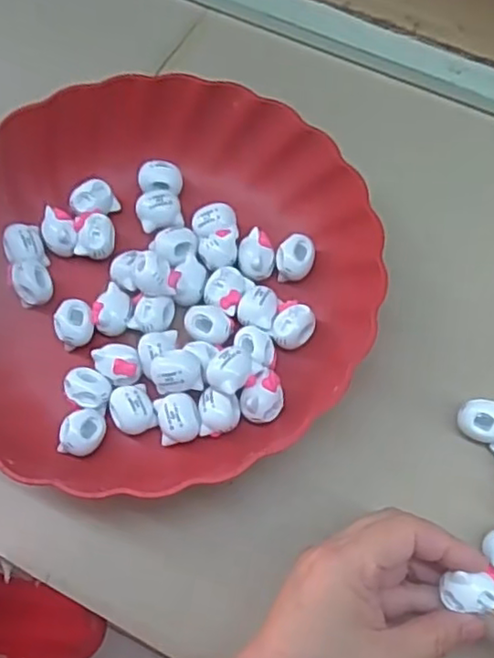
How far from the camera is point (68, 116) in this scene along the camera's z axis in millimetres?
405

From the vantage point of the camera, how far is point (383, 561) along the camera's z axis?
9.77 inches

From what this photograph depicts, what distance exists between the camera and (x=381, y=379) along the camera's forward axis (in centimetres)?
34.8

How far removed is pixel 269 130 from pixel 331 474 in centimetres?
20.1

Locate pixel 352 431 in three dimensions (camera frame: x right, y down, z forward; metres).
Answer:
(0.057, 0.056, 0.339)

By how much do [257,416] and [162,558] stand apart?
0.285ft

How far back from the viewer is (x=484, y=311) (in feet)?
1.242

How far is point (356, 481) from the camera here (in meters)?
0.333

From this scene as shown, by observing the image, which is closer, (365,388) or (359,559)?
(359,559)

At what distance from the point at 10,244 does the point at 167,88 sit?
0.128m

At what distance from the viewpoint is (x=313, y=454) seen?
334 mm

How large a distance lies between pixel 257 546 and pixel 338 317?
0.433 ft

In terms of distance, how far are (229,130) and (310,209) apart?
6.9 centimetres

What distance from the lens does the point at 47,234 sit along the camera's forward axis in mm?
393

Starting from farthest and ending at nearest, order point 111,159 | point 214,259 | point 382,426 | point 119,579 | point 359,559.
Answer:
point 111,159
point 214,259
point 382,426
point 119,579
point 359,559

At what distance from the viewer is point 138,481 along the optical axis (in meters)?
0.332

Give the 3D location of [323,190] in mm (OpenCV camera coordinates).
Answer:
(44, -75, 379)

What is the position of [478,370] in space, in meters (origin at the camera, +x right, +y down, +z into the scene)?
(0.130, 0.025, 0.355)

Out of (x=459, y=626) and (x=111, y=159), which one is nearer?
(x=459, y=626)

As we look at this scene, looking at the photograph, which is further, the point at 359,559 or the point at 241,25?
the point at 241,25

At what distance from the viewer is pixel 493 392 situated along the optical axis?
34.7 cm

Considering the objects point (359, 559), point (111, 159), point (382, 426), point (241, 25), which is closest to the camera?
point (359, 559)

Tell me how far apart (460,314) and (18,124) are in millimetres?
277
